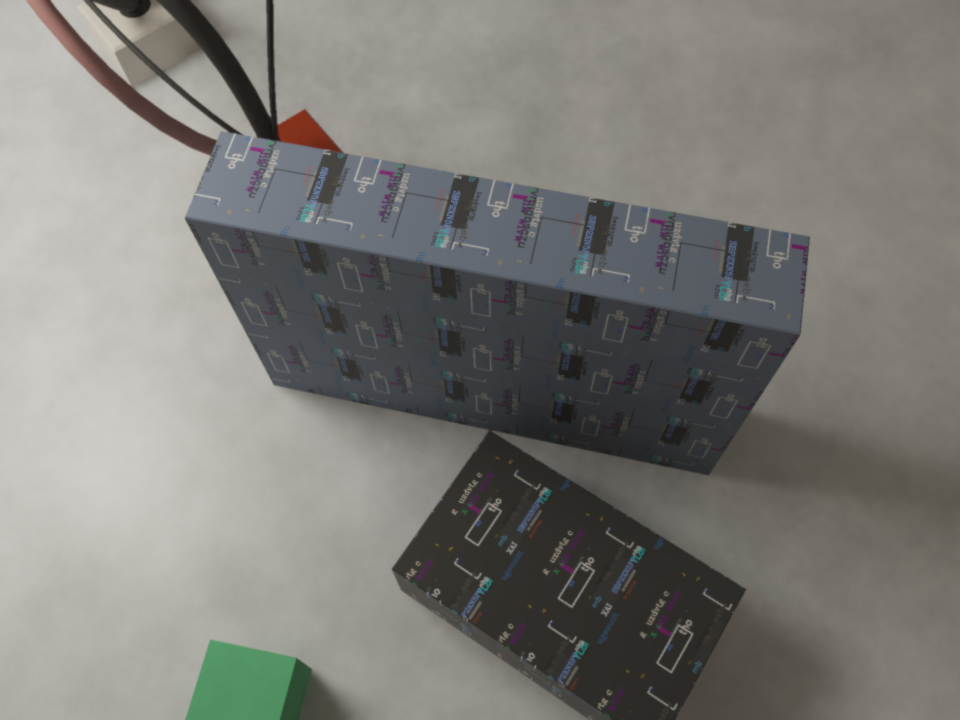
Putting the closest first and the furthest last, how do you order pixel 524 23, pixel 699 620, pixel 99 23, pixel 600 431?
pixel 699 620, pixel 600 431, pixel 99 23, pixel 524 23

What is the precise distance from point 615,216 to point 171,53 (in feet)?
1.531

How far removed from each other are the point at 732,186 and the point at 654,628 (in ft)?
1.151

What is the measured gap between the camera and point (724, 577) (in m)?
0.528

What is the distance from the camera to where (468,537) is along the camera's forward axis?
54.0 cm

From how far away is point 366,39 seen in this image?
0.778m

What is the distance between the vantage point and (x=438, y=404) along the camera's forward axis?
24.05 inches

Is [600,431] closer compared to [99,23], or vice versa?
[600,431]

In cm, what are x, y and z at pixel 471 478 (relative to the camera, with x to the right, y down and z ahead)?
(-0.5, 6.9, 55.4)

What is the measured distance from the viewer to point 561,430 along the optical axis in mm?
603

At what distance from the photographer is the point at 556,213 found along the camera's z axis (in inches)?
18.08

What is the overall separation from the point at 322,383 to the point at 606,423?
188mm

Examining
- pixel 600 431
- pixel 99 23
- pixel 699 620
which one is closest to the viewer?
pixel 699 620

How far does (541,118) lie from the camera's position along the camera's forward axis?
741mm

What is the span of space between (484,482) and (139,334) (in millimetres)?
282

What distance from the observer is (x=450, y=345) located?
526 millimetres

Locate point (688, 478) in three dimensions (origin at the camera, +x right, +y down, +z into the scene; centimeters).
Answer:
(13.5, 7.7, 61.7)

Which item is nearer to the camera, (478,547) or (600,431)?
(478,547)

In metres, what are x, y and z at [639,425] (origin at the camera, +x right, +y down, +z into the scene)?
(0.095, 0.039, 0.567)

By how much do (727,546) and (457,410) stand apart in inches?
7.51

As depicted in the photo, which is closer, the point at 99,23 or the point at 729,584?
the point at 729,584

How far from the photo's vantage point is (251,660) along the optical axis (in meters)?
0.525

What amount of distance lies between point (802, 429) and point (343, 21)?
48.8 centimetres
